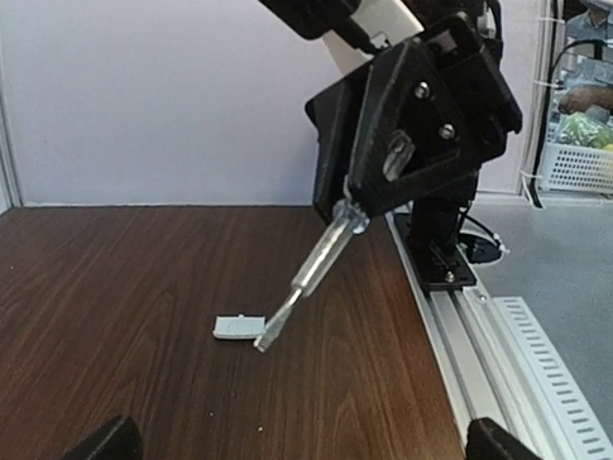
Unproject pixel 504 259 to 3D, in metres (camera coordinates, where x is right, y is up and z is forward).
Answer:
(0.264, -0.040, 0.526)

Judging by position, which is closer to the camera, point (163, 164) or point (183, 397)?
point (183, 397)

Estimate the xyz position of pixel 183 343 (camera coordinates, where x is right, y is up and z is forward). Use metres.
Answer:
(-0.118, -0.109, 0.390)

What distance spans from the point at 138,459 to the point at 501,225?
63.0 cm

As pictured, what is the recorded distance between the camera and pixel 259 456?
0.278 m

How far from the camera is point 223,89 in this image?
26.15 inches

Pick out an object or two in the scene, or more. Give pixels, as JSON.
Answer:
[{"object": "screwdriver", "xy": [306, 276]}]

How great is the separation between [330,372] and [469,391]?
0.123m

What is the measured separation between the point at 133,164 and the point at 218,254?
11.91 inches

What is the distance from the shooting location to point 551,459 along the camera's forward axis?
256mm

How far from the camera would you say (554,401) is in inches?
12.10

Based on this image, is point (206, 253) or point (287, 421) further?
point (206, 253)

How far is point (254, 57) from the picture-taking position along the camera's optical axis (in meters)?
0.642

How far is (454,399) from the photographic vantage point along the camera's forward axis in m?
0.323

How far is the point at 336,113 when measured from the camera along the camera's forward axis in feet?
0.576

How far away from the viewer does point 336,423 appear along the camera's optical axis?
30.7cm

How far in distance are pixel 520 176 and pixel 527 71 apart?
0.636 feet

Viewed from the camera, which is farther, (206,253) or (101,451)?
(206,253)
